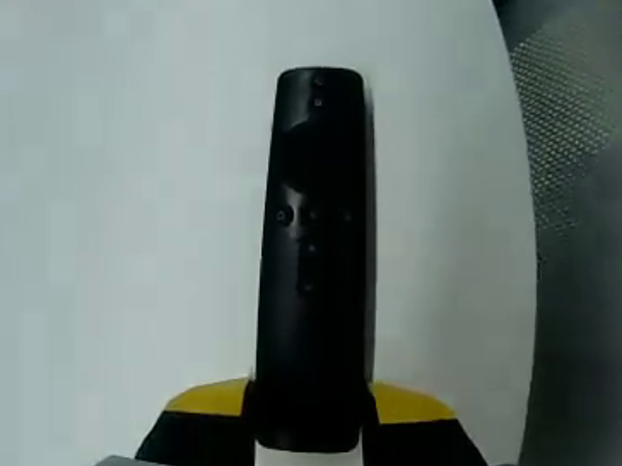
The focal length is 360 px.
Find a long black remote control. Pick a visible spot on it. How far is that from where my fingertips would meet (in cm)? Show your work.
Where the fingertips would meet: pixel (306, 340), depth: about 12.4 cm
Long black remote control: pixel (311, 395), depth: about 10.0 cm
Ahead = object depth - fingertip depth = 10.0 - 12.4 = -2.4 cm
Right of the fingertips: about 0.2 cm
Down from the fingertips: about 0.9 cm
Straight-line distance = sqrt(ahead^2 + right^2 + down^2) = sqrt((-2.4)^2 + 0.2^2 + 0.9^2) = 2.6 cm
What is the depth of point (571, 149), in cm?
14.4
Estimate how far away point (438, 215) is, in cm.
14.3
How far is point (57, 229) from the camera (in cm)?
14.4
